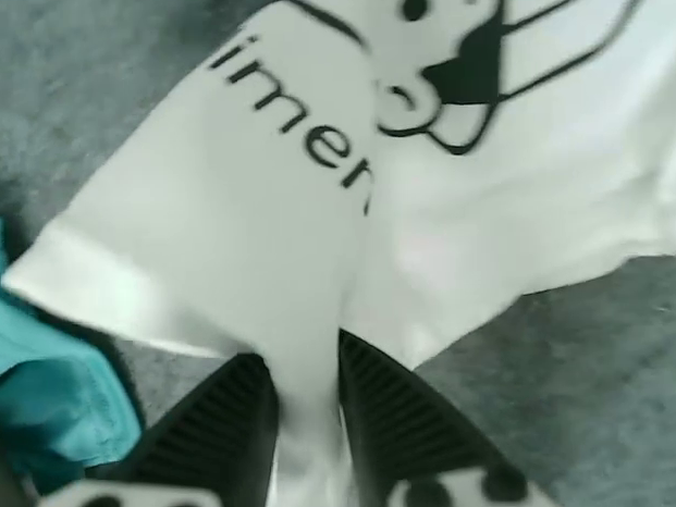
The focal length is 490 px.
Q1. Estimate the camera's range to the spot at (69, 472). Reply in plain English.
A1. The depth of the spot at (69, 472) is 8.7 inches.

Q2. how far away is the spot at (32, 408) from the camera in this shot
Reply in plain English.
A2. The scene depth at the spot at (32, 408) is 7.9 inches.

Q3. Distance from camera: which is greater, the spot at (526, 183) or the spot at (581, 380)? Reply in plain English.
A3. In terms of distance to the camera, between the spot at (526, 183) and the spot at (581, 380) the larger belongs to the spot at (581, 380).

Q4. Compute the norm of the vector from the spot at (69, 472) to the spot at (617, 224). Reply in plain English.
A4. The spot at (69, 472) and the spot at (617, 224) sit about 10.1 inches from each other.

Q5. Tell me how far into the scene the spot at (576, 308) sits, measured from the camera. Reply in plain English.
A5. The distance from the camera to the spot at (576, 308) is 8.2 inches.

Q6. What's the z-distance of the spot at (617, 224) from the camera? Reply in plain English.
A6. The distance between the lens and the spot at (617, 224) is 7.5 inches.

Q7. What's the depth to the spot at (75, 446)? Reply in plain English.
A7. The z-distance from the camera to the spot at (75, 446) is 8.5 inches.

